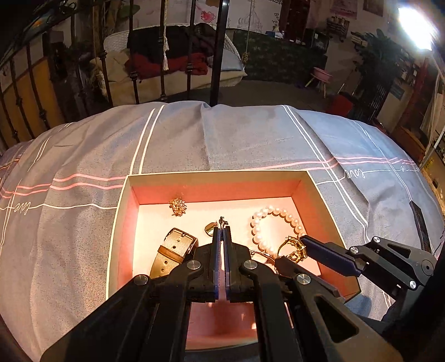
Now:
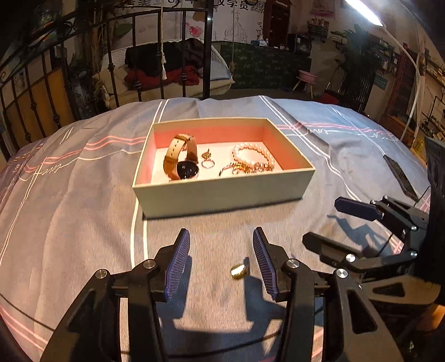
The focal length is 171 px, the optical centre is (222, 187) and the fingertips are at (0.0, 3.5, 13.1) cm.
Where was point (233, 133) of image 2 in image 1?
[254, 188]
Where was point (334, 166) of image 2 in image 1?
[369, 237]
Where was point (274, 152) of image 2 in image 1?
[304, 217]
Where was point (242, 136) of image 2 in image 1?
[266, 191]
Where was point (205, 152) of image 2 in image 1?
[212, 221]
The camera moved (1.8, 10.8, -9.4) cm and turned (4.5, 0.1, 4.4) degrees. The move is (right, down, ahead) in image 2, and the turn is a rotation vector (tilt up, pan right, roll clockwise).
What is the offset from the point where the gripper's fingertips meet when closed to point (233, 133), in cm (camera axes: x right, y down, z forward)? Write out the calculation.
Match in image 1: (254, 188)
Lens distortion: small
With the camera's turn undone = (254, 188) rotated by (-4.5, -0.1, -4.4) degrees = (254, 199)
Parallax in y = 199 - 133 = 66 px
Pixels from centre = 199 - 187 = 12 px
Depth = (focal length * move down - pixels from centre * move ahead) / parallax = (171 * 10.8 - 12 * (-9.4)) / 66 = (1846.8 - (-112.8)) / 66 = 1959.6 / 66 = 29.7 cm
Right of the camera ≈ 2.1 cm
Down from the camera ≈ -9.8 cm
Offset = (right, down, depth) - fingertips = (2.1, -9.8, 29.7) - (0.0, 3.5, 13.1) = (2.1, -13.3, 16.6) cm
Is that point where the fingertips would close? no
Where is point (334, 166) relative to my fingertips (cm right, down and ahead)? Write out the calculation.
Match in image 1: (369, 237)
Lens distortion: too large to triangulate
Estimated depth ≈ 26.5 cm
Right of the camera ≈ 20.6 cm
Down from the camera ≈ -3.8 cm
Offset = (right, down, depth) - fingertips = (20.6, -3.8, 26.5) - (0.0, 3.5, 13.1) = (20.6, -7.3, 13.4) cm
Is that point where the fingertips would close? no
